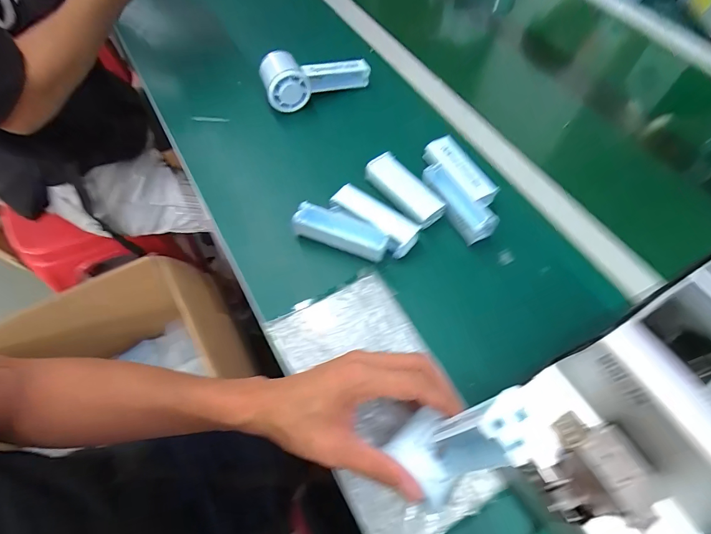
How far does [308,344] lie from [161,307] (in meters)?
0.64

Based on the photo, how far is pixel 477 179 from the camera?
433mm

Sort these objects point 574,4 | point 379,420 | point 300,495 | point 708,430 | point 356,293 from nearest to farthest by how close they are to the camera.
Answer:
point 708,430
point 379,420
point 356,293
point 300,495
point 574,4

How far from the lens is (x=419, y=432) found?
273mm

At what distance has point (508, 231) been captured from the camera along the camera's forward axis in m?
0.42

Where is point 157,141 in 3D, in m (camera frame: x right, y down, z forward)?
(-0.441, -0.281, 0.821)

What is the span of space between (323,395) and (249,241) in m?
0.57

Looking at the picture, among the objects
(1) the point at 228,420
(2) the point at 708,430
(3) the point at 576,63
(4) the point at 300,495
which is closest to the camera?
(2) the point at 708,430

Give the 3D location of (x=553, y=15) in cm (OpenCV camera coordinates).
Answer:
(79.5, -101.0, 147.3)

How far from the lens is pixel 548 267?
40.3cm

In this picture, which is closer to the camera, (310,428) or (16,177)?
(310,428)

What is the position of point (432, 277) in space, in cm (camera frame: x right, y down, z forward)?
(8.9, 1.2, 42.1)

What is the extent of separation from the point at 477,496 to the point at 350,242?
0.26 metres

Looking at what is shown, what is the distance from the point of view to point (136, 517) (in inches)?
13.72

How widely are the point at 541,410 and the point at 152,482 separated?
394mm

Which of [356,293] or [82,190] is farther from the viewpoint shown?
[82,190]

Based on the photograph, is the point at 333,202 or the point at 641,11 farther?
the point at 641,11

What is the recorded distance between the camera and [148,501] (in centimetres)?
37.2

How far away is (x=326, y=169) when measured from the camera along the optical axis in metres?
0.63

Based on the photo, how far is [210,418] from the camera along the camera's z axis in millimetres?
298

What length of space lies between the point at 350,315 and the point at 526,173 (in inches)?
14.12

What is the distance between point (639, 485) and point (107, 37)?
0.88 meters

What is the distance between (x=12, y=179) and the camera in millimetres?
605
